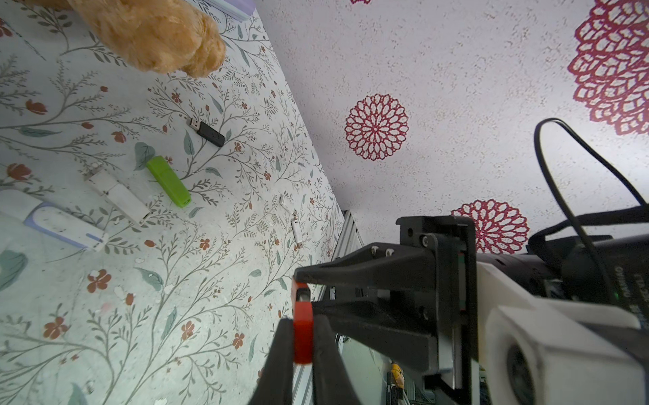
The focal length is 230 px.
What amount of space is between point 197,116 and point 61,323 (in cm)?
26.1

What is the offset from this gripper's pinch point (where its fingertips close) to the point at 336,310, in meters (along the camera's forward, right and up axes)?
(0.046, 0.017, -0.014)

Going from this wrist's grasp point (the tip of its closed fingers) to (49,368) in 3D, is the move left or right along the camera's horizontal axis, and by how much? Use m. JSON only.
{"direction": "left", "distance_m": 0.185}

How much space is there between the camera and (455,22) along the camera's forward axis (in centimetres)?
51.1

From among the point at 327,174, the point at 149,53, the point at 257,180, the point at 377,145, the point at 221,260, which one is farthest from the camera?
the point at 327,174

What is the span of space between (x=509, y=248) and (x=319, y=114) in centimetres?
69.7

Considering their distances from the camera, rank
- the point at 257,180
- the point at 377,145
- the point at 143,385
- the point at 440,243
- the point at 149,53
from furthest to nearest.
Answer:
the point at 377,145 > the point at 257,180 > the point at 143,385 > the point at 149,53 > the point at 440,243

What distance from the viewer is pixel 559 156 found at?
1.840ft

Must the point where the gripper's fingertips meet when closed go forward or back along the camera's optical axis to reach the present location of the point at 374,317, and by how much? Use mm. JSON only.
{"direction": "forward", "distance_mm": 40}

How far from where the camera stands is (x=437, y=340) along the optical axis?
12.6 centimetres

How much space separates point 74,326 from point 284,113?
0.50 meters

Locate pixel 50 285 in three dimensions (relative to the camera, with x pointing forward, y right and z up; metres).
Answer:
(0.173, -0.197, -0.061)

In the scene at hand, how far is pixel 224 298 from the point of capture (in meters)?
0.29

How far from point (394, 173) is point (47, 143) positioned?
0.71 m

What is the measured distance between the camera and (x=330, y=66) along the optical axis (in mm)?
627

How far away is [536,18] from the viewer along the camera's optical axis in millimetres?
471

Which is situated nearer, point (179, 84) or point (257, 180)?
point (179, 84)

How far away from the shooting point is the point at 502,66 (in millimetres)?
519

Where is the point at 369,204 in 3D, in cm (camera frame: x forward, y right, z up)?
(77.2, 20.6, -1.1)

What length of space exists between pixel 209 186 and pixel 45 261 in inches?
6.71

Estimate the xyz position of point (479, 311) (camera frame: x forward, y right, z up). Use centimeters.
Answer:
(12.9, 9.7, -5.9)

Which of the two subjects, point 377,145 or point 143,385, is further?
point 377,145

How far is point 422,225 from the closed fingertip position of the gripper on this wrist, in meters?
0.10

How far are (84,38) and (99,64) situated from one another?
0.02 metres

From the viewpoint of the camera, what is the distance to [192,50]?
0.20 meters

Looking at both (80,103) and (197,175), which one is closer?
(80,103)

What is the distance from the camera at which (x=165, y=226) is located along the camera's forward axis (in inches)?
10.05
